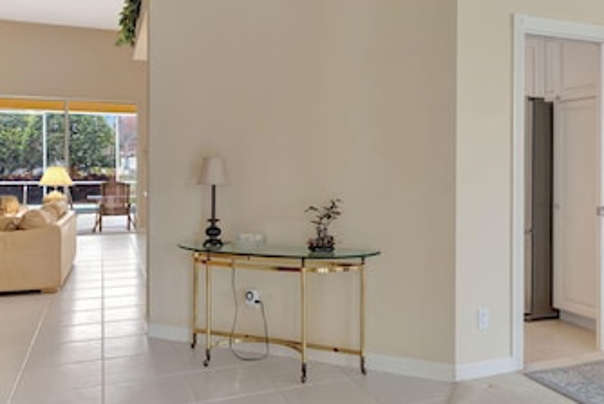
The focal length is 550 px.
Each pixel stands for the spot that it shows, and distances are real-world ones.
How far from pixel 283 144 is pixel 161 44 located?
124 centimetres

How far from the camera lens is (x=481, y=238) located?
3.44m

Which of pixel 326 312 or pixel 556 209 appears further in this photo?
pixel 556 209

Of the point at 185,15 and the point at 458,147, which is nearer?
the point at 458,147

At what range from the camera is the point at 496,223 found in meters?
3.46

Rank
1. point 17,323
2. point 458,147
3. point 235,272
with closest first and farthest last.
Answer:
point 458,147 < point 235,272 < point 17,323

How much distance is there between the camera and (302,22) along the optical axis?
12.1 feet

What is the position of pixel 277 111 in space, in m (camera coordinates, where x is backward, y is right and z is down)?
(-3.83, -0.16, -0.64)

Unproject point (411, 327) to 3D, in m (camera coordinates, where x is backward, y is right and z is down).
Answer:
(-3.53, 0.71, 0.79)

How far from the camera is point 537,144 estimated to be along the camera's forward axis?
4.62 metres

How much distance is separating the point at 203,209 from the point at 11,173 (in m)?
7.89

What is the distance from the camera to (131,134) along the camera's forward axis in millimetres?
11076

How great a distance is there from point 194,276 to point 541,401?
2.37 metres

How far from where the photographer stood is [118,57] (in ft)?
34.8

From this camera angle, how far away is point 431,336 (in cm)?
347

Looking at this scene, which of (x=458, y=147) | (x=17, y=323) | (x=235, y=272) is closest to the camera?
(x=458, y=147)

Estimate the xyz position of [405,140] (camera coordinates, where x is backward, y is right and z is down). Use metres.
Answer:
(-3.47, 0.67, -0.40)

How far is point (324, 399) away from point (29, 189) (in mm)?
9199

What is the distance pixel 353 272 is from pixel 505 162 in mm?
1229

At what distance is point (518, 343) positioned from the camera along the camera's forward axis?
3546 mm

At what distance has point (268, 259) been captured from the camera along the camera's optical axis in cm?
365

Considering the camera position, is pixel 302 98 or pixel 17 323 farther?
pixel 17 323

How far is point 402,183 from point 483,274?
2.52ft
